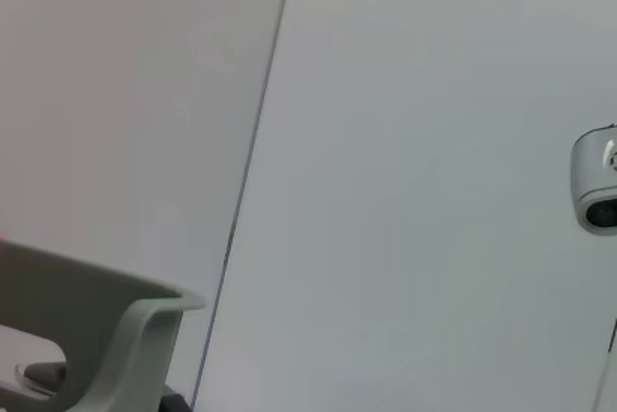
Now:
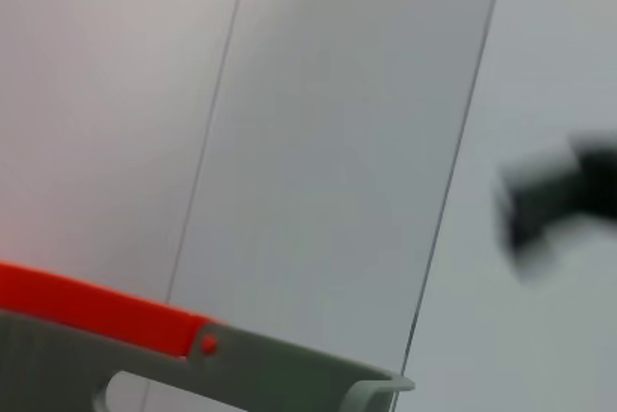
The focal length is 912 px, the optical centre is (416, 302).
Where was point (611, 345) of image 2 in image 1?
[431, 254]
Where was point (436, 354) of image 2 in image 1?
[255, 265]
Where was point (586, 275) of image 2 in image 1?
[406, 184]
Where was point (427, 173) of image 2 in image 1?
[240, 74]
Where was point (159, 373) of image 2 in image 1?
out of view
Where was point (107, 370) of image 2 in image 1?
out of view
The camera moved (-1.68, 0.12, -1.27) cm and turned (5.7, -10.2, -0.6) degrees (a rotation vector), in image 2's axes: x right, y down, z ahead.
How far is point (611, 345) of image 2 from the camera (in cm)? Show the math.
Match in image 1: (431, 254)
Lens distortion: small
Without the rotation = (431, 254) rotated by (-5.7, 10.2, 0.6) degrees = (596, 346)
Shift in x = 596 - 611 = -15 px
Pixels from centre = 596 - 416 = 180 px
Depth = (focal length · move right - pixels from centre · move ahead) / shift = (912 · (-1.68) - 180 · (-1.27)) / (-15) = (-1532.16 - (-228.6)) / (-15) = -1303.56 / (-15) = 86.9 cm
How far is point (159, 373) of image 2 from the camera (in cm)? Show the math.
Match in image 1: out of view, so can't triangulate
Depth by eye ≈ 45.5 cm
